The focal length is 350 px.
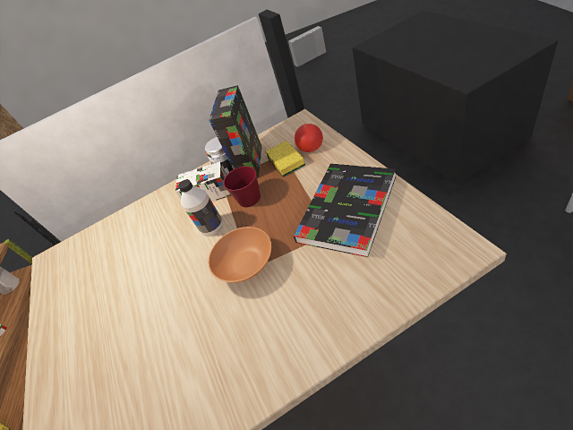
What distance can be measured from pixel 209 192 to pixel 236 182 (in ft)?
0.274

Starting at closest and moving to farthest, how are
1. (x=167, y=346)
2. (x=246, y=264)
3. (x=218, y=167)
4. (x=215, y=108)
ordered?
(x=167, y=346), (x=246, y=264), (x=215, y=108), (x=218, y=167)

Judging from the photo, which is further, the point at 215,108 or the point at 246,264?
the point at 215,108

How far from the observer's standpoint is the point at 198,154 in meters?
1.359

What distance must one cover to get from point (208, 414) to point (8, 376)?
45.50 inches

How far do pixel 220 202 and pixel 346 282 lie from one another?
0.439 meters

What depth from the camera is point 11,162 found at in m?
1.084

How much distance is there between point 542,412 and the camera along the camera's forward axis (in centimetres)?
119.8

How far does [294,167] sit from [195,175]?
27.2 centimetres

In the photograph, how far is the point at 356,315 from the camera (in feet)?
2.174

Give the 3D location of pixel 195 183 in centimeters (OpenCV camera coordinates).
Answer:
(-24.4, -8.5, 95.2)

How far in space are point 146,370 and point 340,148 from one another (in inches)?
28.47

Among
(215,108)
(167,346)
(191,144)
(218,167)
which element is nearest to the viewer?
(167,346)

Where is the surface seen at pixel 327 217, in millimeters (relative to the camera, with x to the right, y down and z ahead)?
(93, 5, 810)

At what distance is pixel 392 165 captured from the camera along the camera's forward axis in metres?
2.179

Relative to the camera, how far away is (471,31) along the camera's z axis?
189.3 cm

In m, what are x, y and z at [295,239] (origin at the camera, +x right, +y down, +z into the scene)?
(0.021, 0.056, 0.810)

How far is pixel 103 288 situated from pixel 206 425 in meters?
0.462

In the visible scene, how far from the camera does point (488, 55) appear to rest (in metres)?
1.705

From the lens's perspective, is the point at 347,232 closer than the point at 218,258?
Yes

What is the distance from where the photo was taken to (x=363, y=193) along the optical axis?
82.8 centimetres

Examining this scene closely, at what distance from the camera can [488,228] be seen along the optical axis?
171.3cm

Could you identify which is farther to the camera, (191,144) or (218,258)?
(191,144)
